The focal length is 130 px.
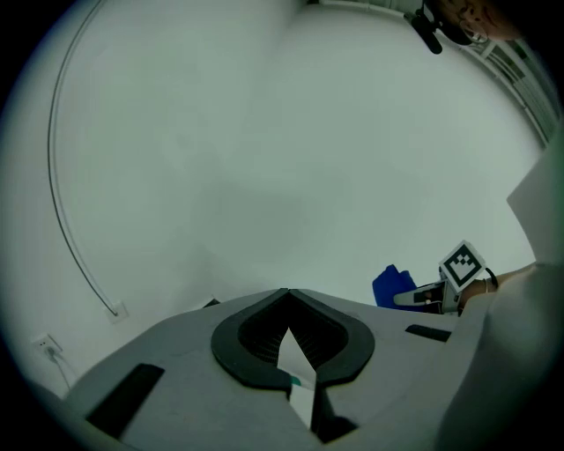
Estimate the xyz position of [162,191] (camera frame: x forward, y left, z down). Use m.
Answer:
(0.394, 0.461, -0.127)

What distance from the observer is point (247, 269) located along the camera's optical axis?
2.407ft

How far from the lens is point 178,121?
0.34 m

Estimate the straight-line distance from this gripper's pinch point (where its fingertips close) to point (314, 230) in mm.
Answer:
501

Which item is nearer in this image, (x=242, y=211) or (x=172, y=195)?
(x=172, y=195)

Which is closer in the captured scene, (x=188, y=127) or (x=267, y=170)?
(x=188, y=127)

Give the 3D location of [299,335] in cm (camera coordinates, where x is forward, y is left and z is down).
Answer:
(8.9, -1.2, 9.0)

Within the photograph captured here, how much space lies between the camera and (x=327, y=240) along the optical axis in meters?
0.58

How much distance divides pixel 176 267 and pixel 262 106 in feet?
3.11

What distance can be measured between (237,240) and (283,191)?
370 mm

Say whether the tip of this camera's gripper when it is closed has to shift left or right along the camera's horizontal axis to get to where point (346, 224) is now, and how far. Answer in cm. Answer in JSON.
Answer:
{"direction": "right", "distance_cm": 26.6}

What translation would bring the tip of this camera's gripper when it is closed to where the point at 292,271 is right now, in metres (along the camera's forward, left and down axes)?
(0.548, -0.034, 0.187)

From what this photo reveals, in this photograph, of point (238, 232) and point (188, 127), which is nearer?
point (188, 127)

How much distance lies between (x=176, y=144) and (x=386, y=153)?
33.27 inches

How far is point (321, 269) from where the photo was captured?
2.014ft

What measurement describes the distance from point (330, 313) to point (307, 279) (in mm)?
624

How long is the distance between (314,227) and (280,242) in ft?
0.59

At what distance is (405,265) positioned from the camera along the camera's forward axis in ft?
1.58

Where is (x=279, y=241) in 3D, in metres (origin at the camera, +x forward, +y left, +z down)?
(0.651, 0.021, 0.084)

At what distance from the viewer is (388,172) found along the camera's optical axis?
18.05 inches

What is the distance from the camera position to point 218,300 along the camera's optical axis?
34.34 inches

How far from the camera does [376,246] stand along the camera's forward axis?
52.0 centimetres

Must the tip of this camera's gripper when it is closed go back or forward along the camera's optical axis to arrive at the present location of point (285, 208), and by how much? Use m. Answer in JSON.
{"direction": "forward", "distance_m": 0.507}

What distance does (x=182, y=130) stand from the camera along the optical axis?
370 mm

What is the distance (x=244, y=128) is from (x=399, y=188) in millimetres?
810
